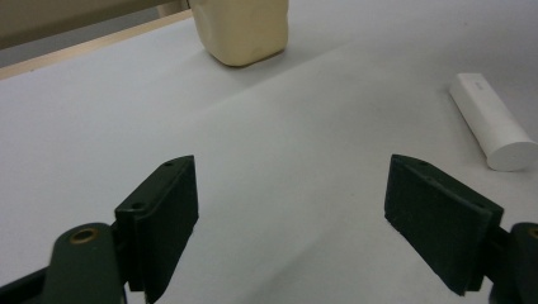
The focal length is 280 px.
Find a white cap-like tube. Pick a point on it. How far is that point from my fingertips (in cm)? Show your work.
Where the fingertips would meet: pixel (292, 170), depth ~ 11.4 cm
White cap-like tube: pixel (491, 124), depth ~ 18.4 cm
Forward = object depth - fingertip depth = 18.4 - 11.4 = 7.0 cm
Right of the fingertips ~ 14.0 cm
Down from the fingertips ~ -2.6 cm
Distance = sqrt(forward**2 + right**2 + down**2) = sqrt(7.0**2 + 14.0**2 + (-2.6)**2) = 15.9 cm
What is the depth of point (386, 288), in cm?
13.9
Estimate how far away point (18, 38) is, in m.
1.189
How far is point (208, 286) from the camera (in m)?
0.146
